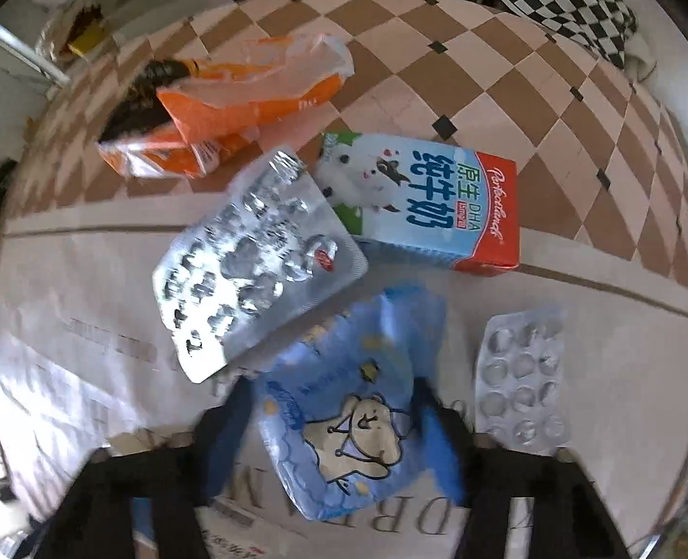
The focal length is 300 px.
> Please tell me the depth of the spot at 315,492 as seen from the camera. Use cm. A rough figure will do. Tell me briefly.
9 centimetres or so.
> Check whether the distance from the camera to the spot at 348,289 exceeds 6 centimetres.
yes
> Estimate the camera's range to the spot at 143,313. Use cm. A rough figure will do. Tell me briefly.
Estimated at 14 centimetres.
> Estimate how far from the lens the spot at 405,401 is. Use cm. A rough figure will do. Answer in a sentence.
The depth is 9 centimetres.
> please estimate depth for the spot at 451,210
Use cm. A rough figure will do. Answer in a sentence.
The camera is 11 centimetres from the spot at 451,210.
